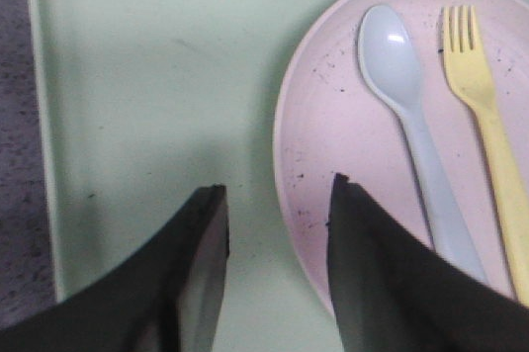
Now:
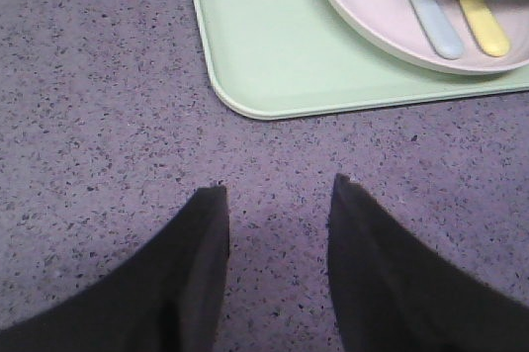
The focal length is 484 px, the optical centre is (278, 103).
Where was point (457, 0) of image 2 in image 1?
[493, 204]
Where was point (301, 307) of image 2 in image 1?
out of view
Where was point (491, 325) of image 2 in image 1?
on the gripper
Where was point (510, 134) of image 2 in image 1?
out of view
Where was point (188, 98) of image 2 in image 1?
out of view
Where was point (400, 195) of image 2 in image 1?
out of view
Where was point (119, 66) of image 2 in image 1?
out of view
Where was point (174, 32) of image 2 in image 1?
hidden
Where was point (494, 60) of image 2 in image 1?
out of view
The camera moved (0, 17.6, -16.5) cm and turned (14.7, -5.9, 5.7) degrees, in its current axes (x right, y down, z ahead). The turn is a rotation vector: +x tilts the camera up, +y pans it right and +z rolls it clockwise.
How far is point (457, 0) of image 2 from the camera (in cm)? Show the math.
Same point in image 1: (493, 204)
Lens distortion: small
Without the rotation = (493, 204) rotated by (-14.7, 5.9, -5.7) degrees = (596, 325)
Parallax in y = 325 - 0 = 325 px
Pixels from centre = 325 - 103 = 222 px
Depth = (focal length * move down - pixels from centre * move ahead) / parallax = (484 * 17.6 - 222 * (-16.5)) / 325 = (8518.4 - (-3663)) / 325 = 12181.4 / 325 = 37.5 cm
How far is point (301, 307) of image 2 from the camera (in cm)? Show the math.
Same point in image 1: out of view, so can't triangulate
Estimated depth ~ 24.2 cm
